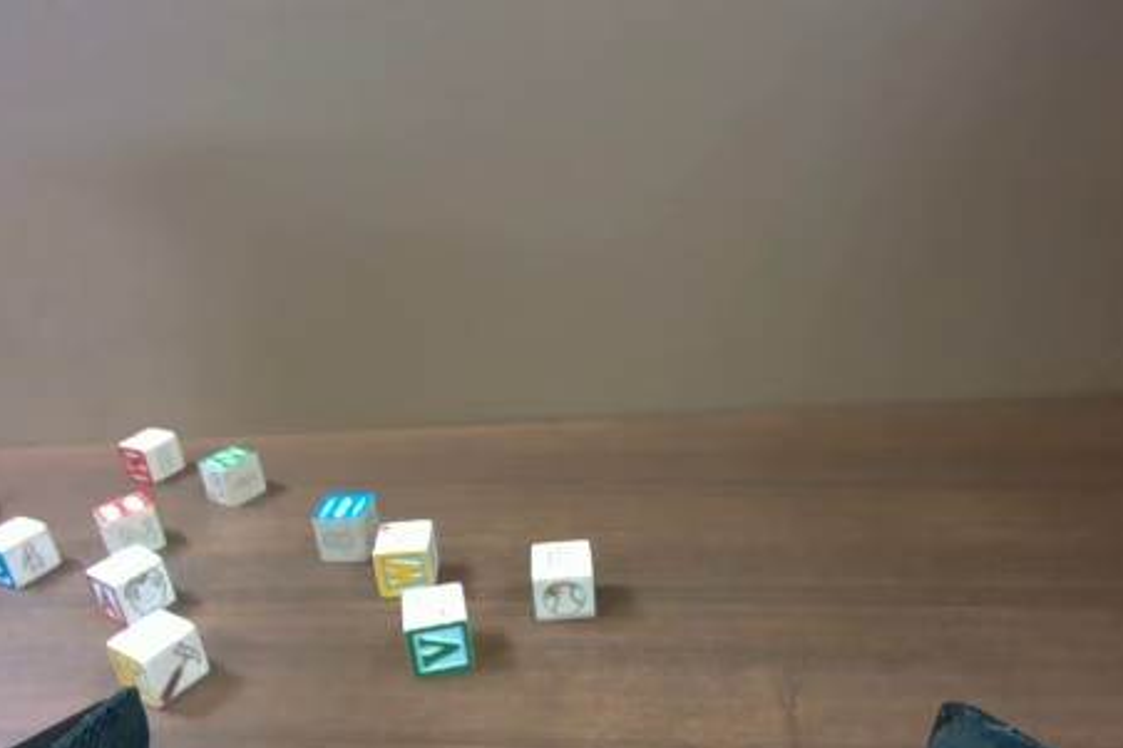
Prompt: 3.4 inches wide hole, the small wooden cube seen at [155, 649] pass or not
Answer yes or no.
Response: Yes.

